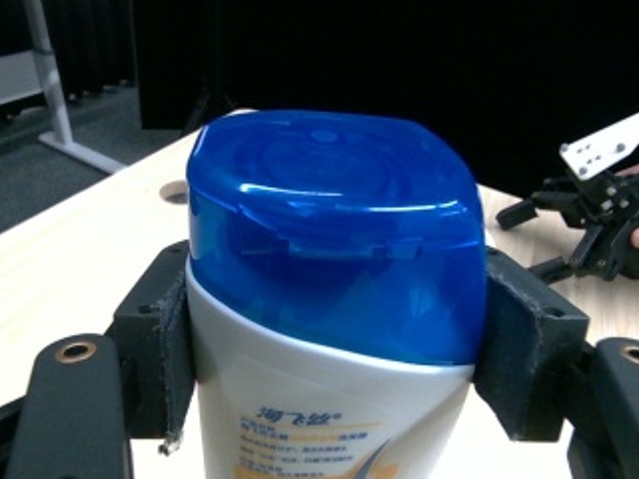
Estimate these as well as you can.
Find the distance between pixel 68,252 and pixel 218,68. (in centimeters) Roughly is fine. It comes to 122cm.
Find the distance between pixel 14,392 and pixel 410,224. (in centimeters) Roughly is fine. It comes to 31cm.
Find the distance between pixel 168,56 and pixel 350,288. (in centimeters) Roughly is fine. It comes to 159cm.
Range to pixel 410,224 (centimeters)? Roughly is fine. It's about 7cm away.
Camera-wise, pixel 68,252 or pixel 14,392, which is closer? Looks like pixel 14,392.
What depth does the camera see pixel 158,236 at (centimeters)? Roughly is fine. It's 41cm away.
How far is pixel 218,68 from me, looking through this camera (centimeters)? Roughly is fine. About 144cm.
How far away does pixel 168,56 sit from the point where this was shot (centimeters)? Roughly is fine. It's about 144cm away.
